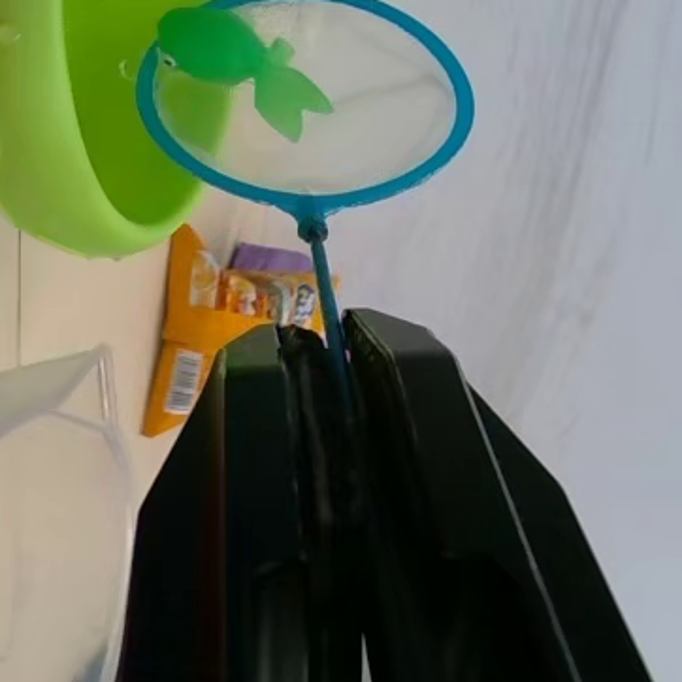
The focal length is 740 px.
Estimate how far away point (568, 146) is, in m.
0.64
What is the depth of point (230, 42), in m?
0.17
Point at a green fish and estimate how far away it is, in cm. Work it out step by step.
Position in the image: (211, 44)
Edge pixels: (166, 15), (325, 112)
Span in pixels = √((325 - 166)² + (112 - 15)²) = 186 px
True span ≈ 4.2 cm
Distance from the camera = focal length · true span / span in pixels = 740 · 4.2 / 186 = 16.7 cm
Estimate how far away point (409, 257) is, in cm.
65.9
